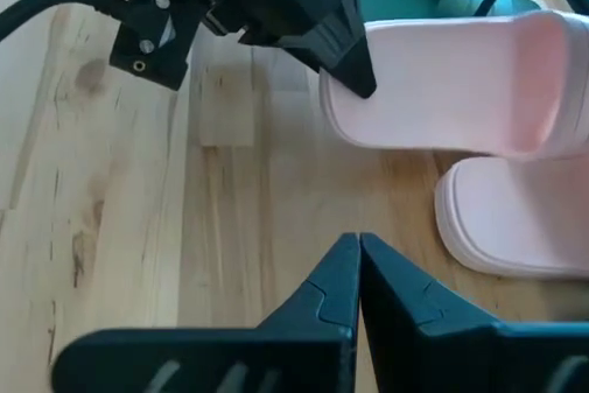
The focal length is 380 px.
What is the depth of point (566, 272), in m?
0.230
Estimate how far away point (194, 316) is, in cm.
19.9
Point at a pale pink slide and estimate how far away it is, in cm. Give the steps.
Location: (499, 84)
Edge pixels: (476, 19), (485, 151)
Size in the image = √((485 − 476)² + (151 − 19)²) = 132 px
Physical size ≈ 8.9 cm
Depth = focal length × physical size / size in the image = 380 × 8.9 / 132 = 25.6 cm
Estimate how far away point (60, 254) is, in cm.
19.9
